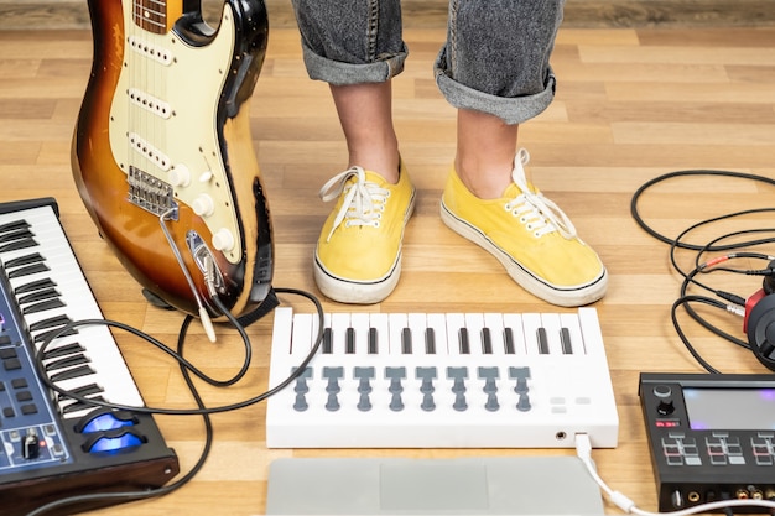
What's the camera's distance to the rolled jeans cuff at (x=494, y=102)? 175 cm
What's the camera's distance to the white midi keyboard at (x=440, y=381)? 168 cm
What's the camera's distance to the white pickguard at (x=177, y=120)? 164 cm
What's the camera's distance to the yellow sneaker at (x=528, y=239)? 185 cm
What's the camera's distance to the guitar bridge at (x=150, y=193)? 170 cm
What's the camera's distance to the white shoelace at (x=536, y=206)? 186 cm
